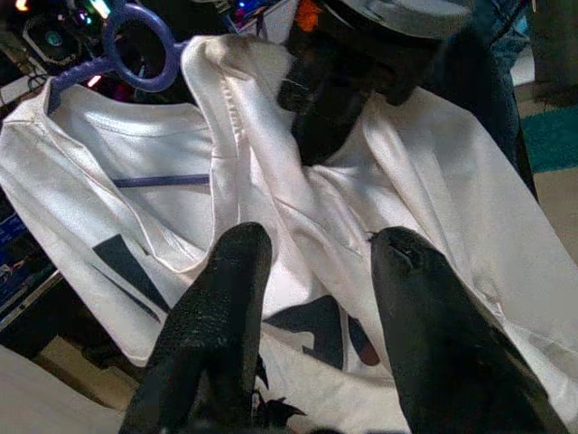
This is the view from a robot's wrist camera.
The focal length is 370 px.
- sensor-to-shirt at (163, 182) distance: 0.261 metres.
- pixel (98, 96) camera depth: 0.244 metres.
